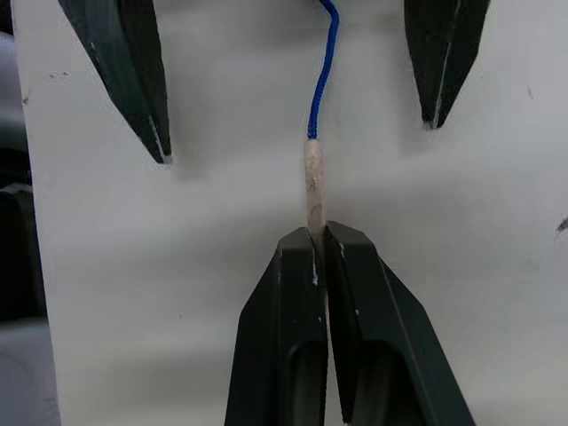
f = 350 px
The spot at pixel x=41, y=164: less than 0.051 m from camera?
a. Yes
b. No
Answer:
b. No
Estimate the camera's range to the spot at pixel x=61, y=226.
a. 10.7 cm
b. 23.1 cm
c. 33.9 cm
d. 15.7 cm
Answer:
a. 10.7 cm
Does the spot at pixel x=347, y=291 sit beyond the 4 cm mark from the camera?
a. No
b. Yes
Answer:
b. Yes
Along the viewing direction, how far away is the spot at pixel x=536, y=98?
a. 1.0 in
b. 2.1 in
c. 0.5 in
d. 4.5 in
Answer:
d. 4.5 in
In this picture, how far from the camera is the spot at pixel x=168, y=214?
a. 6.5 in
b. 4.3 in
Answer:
b. 4.3 in
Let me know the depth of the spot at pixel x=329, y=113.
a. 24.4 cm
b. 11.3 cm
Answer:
b. 11.3 cm
